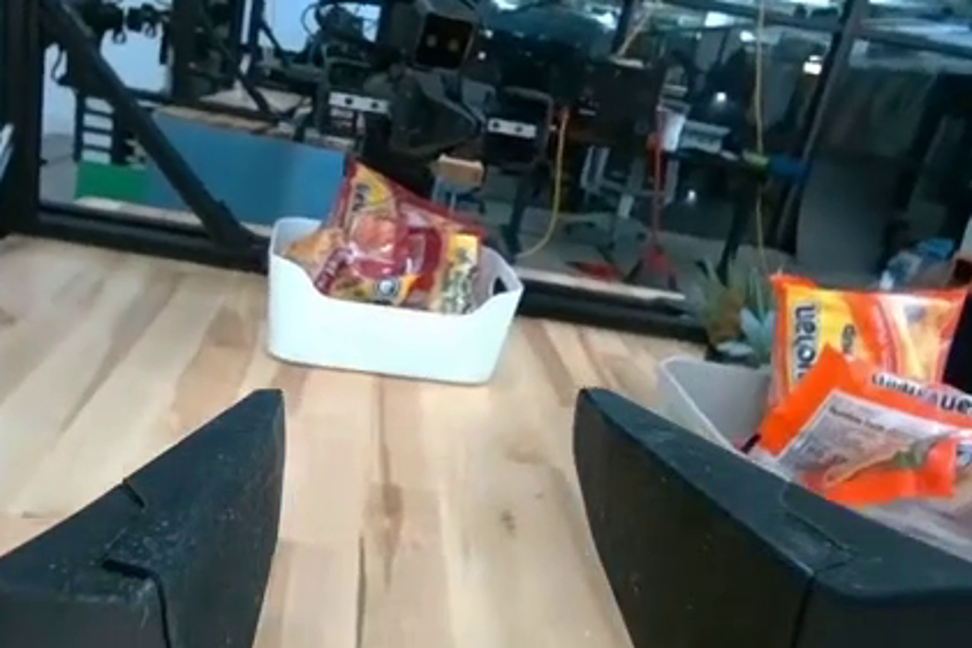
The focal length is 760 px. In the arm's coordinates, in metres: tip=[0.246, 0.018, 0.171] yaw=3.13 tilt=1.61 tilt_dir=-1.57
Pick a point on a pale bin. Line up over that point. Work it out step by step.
Pale bin: at (711, 387)
Going straight down, the gripper lands: below the image
Error right in the image: about 0.225 m
Error up in the image: about 0.340 m
Image right, in the arm's axes = (cos(yaw), sin(yaw)) = (cos(3.13), sin(3.13)) = (-1.000, 0.012)
Image up, in the arm's axes = (-sin(yaw), cos(yaw)) = (-0.012, -1.000)
Move = error right * image right + error up * image up = 0.225 * (-1.000, 0.012) + 0.340 * (-0.012, -1.000) = (-0.229, -0.337) m
New position = tip + move = (0.246, 0.018) + (-0.229, -0.337) = (0.017, -0.319) m
Distance to move = sqrt((-0.229)^2 + (-0.337)^2) = 0.407 m
Lined up before the move (within 0.02 m)? 0.407 >= 0.02, so no
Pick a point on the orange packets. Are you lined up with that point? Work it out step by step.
Orange packets: at (903, 387)
Going straight down, the gripper lands: below the image
Error right in the image: about 0.256 m
Error up in the image: about 0.232 m
Image right, in the arm's axes = (cos(yaw), sin(yaw)) = (cos(3.13), sin(3.13)) = (-1.000, 0.012)
Image up, in the arm's axes = (-sin(yaw), cos(yaw)) = (-0.012, -1.000)
Move = error right * image right + error up * image up = 0.256 * (-1.000, 0.012) + 0.232 * (-0.012, -1.000) = (-0.259, -0.229) m
New position = tip + move = (0.246, 0.018) + (-0.259, -0.229) = (-0.013, -0.211) m
Distance to move = sqrt((-0.259)^2 + (-0.229)^2) = 0.346 m
Lined up (within 0.02 m)? 0.346 >= 0.02, so no
